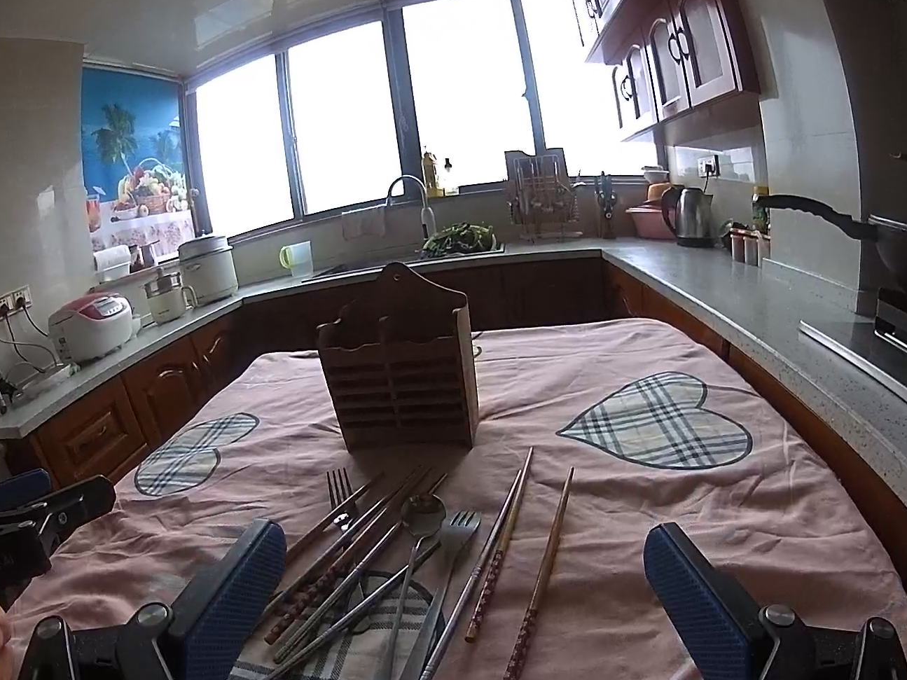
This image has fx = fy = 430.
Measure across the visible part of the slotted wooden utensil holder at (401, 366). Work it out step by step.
Physical span ~ 19.2 cm
Edge pixels: (387, 265), (405, 444)
Span in pixels = sqrt((405 - 387)**2 + (444 - 265)**2) = 180 px
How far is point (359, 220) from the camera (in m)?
1.938
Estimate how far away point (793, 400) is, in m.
0.383
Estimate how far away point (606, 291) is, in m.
1.403
